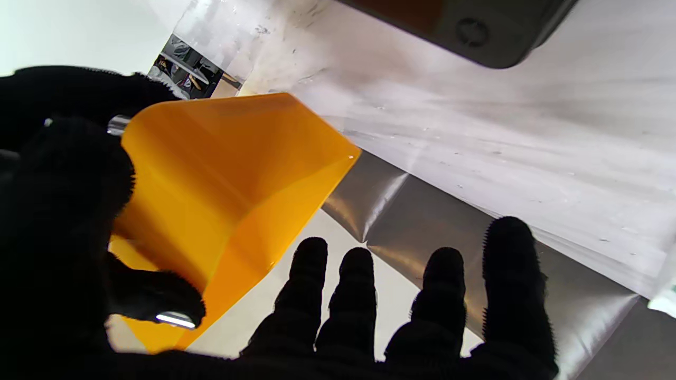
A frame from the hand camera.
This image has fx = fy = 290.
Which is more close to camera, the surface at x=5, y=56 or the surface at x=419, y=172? surface at x=419, y=172
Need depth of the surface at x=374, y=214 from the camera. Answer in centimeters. 61.5
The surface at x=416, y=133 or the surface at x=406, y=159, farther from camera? surface at x=406, y=159
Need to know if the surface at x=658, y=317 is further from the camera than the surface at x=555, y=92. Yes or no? yes
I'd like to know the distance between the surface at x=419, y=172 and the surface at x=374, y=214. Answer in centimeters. 13.8
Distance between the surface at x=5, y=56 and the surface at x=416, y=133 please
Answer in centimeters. 91.5
